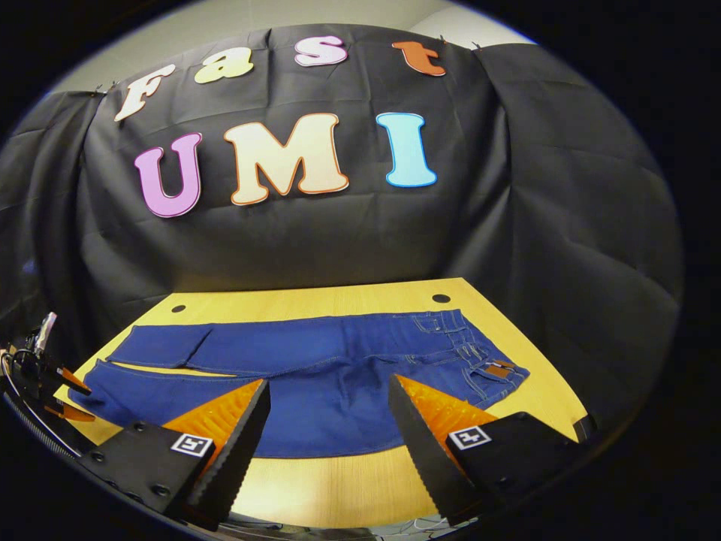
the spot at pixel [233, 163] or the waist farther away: The spot at pixel [233, 163].
